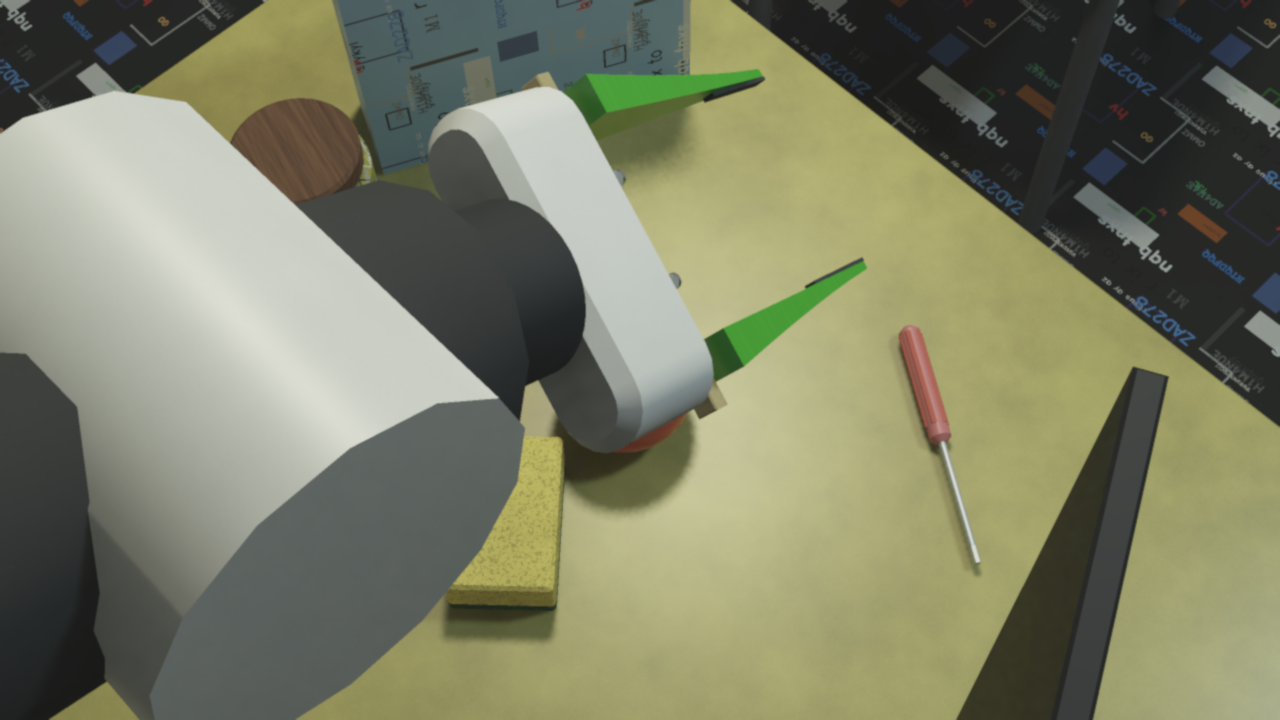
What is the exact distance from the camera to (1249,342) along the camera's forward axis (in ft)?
6.343

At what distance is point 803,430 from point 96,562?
0.631 metres

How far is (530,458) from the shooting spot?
2.938ft

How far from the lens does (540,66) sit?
983 millimetres

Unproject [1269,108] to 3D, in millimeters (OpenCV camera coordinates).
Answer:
(773, -309, 2087)

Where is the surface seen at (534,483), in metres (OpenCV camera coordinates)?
(-0.055, 0.065, 0.889)

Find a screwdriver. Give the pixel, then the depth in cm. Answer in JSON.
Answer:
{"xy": [933, 414], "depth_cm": 92.3}

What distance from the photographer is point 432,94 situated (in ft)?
3.187

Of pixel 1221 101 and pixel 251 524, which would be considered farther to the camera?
pixel 1221 101

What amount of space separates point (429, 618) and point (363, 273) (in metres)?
0.536

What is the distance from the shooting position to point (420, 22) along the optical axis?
91.6 cm

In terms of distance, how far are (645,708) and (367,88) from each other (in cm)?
37.3

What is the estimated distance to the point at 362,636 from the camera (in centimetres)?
39.4

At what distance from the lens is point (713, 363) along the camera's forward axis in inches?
19.64

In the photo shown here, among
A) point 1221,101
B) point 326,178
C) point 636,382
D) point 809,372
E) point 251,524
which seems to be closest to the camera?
point 251,524

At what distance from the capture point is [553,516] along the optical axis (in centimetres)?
88.0

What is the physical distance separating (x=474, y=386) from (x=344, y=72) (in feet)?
2.420

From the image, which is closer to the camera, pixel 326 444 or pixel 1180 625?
pixel 326 444
